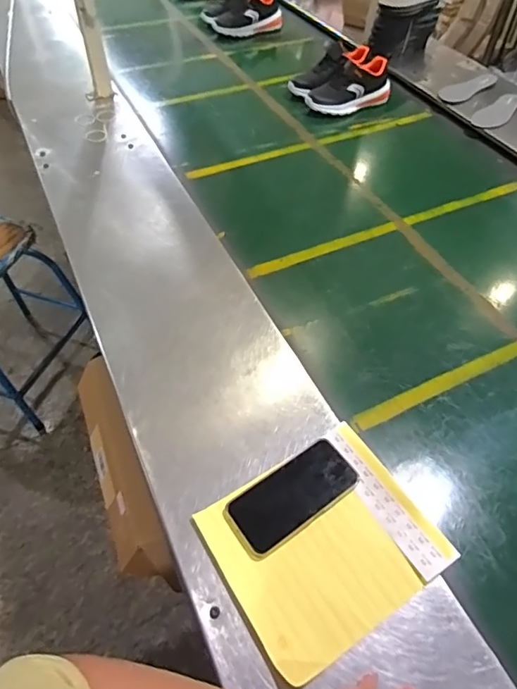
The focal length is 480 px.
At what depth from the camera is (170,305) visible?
796 millimetres

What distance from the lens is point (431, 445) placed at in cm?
67.6

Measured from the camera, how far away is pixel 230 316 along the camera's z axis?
2.579 feet

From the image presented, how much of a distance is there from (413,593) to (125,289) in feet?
1.987

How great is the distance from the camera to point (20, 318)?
5.115 ft

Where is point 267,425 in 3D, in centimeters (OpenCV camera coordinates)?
(1.2, 11.4, 66.8)

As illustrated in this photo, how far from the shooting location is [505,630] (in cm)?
53.5

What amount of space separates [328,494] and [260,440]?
0.116 meters

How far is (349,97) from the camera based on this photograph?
1.224m

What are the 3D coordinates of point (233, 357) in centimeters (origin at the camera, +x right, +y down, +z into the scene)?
(-3.9, 2.0, 74.3)

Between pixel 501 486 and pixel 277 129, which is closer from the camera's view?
pixel 501 486

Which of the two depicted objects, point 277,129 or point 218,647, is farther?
point 277,129

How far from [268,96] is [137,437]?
103.1cm

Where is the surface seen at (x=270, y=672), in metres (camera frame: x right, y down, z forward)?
(0.012, 0.327, 0.476)

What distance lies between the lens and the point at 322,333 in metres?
0.800

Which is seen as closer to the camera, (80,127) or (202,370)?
(202,370)

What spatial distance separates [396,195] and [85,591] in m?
1.280

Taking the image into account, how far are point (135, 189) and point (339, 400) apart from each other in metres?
0.602

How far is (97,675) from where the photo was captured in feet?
1.163

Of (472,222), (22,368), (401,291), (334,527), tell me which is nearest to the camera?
(334,527)

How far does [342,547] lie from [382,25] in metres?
1.408

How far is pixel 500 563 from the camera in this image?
1.894 ft

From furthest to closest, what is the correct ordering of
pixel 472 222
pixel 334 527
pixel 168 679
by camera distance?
pixel 472 222 > pixel 334 527 > pixel 168 679
